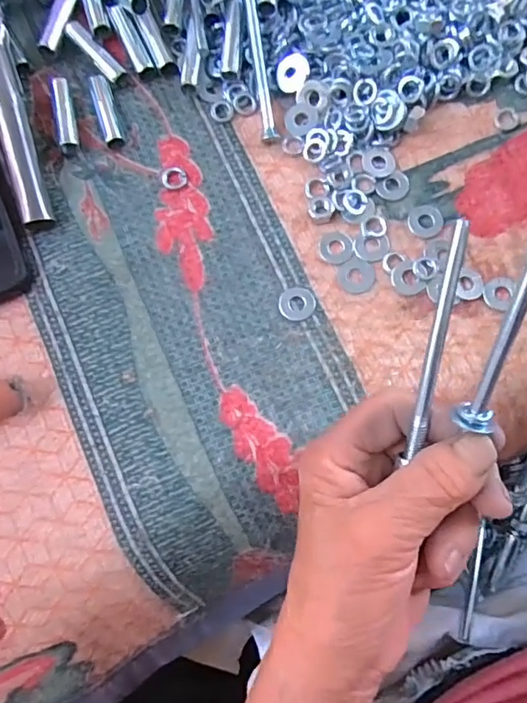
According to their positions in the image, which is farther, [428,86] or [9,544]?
[428,86]

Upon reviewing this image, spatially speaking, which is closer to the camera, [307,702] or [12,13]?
[307,702]

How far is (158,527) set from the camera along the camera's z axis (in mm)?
250

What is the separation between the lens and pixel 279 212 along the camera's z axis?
0.28m

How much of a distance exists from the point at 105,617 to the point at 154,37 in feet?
1.05

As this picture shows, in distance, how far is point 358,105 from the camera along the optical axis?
28.2 centimetres

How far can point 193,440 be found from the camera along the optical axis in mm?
256

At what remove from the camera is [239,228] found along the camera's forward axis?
0.929 ft

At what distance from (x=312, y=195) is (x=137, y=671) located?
0.931 feet

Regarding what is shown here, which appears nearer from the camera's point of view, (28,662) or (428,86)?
(28,662)

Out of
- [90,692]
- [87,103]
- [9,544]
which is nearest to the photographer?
[9,544]

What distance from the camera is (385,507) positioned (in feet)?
0.64

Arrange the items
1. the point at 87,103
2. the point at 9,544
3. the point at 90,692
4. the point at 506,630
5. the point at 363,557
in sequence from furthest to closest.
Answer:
the point at 506,630, the point at 87,103, the point at 90,692, the point at 9,544, the point at 363,557

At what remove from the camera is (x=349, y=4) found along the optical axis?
0.929 ft

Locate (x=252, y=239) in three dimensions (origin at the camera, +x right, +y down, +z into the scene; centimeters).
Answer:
(-0.6, -6.1, 28.2)

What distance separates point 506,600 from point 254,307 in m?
0.29

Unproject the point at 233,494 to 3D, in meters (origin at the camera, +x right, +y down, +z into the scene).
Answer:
(-0.015, 0.070, 0.253)

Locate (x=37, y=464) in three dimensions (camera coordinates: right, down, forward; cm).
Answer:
(-11.3, 5.6, 25.7)

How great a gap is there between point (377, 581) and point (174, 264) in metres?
0.18

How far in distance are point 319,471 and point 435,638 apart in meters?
0.19

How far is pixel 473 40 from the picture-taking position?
0.28 meters

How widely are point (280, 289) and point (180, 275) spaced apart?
55 millimetres

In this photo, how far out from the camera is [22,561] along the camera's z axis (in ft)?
0.81
